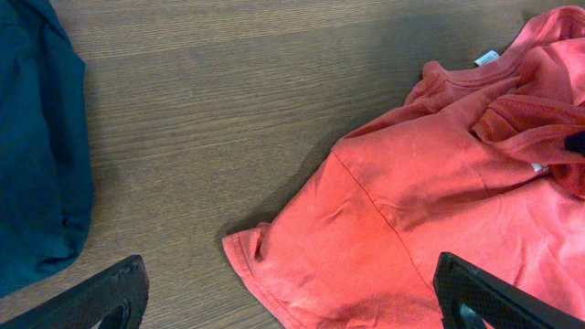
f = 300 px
Q1. Is the dark cloth at (46, 172) to the left or right of the gripper in the image?
A1. Left.

Q2. Keeping the gripper fixed, which way in the image must the T-shirt at (453, 178) be moved to line up with it: left or right?
A2. Left.

Q3. Moving forward 7 cm, would the gripper's fingertips stop short of the dark cloth at (46, 172)? Write 1 for yes and 0 for no.
A3. 1

